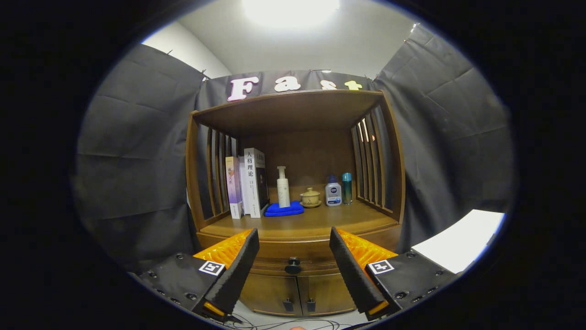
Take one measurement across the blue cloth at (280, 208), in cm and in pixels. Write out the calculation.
Actual size: about 12.6 cm
Edge pixels: (266, 210), (302, 206)
Apparent size = sqrt((302 - 266)^2 + (210 - 206)^2) = 36 px
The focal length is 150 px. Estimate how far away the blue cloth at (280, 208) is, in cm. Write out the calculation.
Distance = focal length * actual size / apparent size = 150 * 12.6 / 36 = 52.5 cm
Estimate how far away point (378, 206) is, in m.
0.420
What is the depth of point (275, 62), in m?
1.807
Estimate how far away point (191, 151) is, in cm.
33.1
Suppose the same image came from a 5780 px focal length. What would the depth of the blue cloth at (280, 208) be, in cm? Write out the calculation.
Distance = focal length * actual size / apparent size = 5780 * 12.6 / 36 = 2023.0 cm
